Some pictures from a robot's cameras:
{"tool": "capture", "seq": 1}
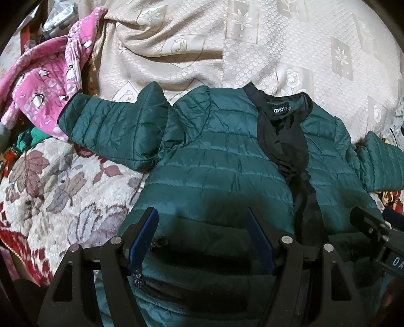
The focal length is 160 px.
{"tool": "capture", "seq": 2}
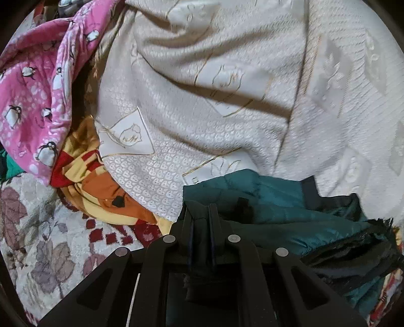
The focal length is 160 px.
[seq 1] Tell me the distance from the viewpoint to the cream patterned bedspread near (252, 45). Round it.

11 inches

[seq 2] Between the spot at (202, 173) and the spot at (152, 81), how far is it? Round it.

7 inches

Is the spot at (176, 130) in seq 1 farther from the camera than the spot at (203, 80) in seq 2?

yes

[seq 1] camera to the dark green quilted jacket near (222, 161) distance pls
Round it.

10 inches

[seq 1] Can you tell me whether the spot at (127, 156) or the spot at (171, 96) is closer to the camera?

the spot at (127, 156)

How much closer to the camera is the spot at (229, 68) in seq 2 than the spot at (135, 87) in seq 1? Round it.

7 inches

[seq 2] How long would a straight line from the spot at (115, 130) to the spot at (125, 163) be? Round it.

4 inches

